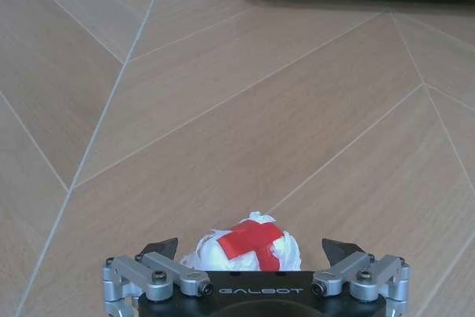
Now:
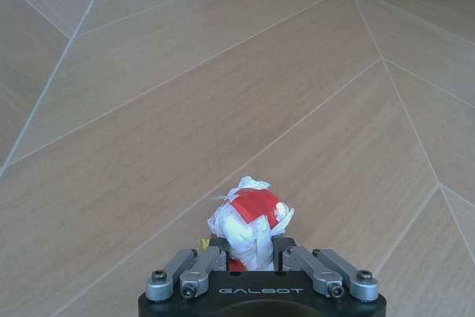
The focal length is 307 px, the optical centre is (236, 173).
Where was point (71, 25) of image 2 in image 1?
[124, 50]
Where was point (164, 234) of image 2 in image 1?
hidden
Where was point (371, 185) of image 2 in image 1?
[417, 216]
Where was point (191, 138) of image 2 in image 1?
[240, 165]
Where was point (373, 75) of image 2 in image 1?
[415, 102]
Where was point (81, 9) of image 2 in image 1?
[132, 34]
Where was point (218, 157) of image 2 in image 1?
[266, 184]
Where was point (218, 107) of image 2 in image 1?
[264, 134]
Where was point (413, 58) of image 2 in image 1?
[456, 83]
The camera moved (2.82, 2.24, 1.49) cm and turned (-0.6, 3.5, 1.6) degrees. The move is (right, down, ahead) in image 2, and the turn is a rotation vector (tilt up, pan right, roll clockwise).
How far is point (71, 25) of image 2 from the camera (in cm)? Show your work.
Match in image 1: (124, 50)
Lens distortion: small
Without the rotation = (124, 50) rotated by (0.6, -3.5, -1.6) degrees = (98, 47)
Parallax in x = 98 − 71 = 27 px
Pixels from centre = 98 − 236 = -138 px
Depth = (focal length × move right − pixels from centre × move ahead) / parallax = (307 × 2.82 − (-138) × 1.49) / 27 = (865.74 − (-205.62)) / 27 = 1071.36 / 27 = 39.7 cm
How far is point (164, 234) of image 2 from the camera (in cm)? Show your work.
Match in image 1: hidden, so can't triangulate
Estimated depth ≈ 24.1 cm
